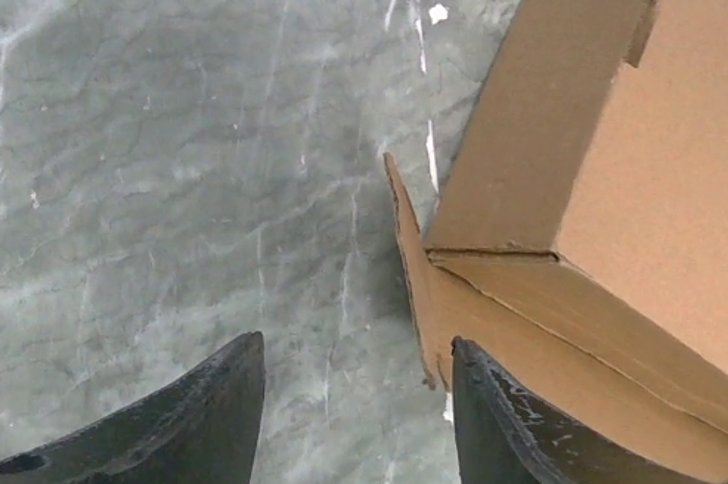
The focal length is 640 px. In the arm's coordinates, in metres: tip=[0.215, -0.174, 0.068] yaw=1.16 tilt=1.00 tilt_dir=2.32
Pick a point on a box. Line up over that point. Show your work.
Box: at (709, 225)
Spot straight below the gripper: (269, 329)
Offset right in the image: about 0.120 m
Offset up in the image: about 0.035 m
Image right, in the arm's axes = (cos(yaw), sin(yaw)) = (cos(1.16), sin(1.16)) = (0.399, 0.917)
Image up, in the arm's axes = (-sin(yaw), cos(yaw)) = (-0.917, 0.399)
Move = offset right * image right + offset up * image up = 0.120 * (0.399, 0.917) + 0.035 * (-0.917, 0.399) = (0.016, 0.124) m
New position = tip + move = (0.215, -0.174) + (0.016, 0.124) = (0.231, -0.050) m
Length of the move = sqrt(0.016^2 + 0.124^2) = 0.125 m
Already lined up (within 0.02 m)? 0.125 >= 0.02, so no
